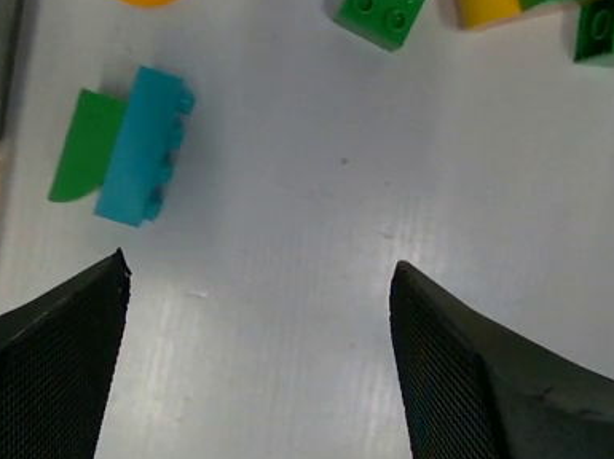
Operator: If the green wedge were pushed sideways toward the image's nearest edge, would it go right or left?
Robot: left
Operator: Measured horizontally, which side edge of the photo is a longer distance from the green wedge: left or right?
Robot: right
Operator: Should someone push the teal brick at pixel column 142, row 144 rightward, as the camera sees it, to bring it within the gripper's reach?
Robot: yes
